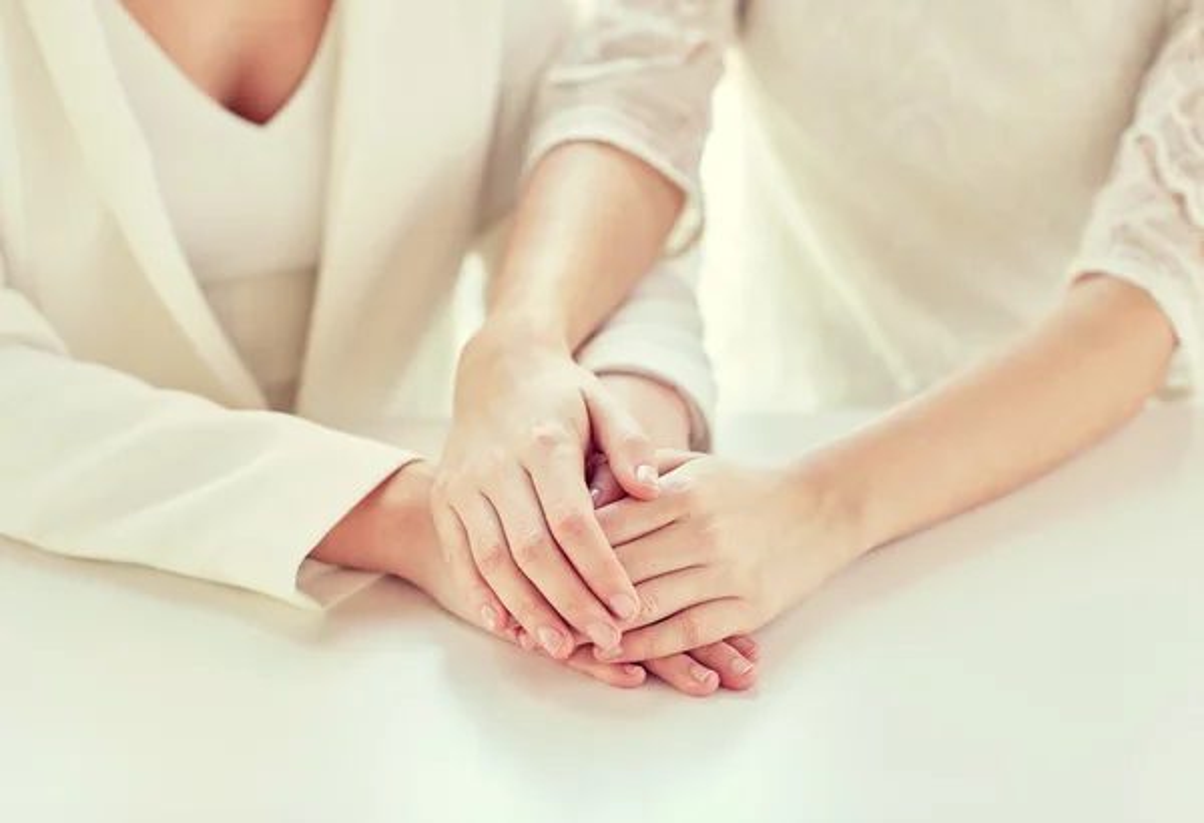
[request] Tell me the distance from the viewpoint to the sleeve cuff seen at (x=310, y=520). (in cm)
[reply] 101.3
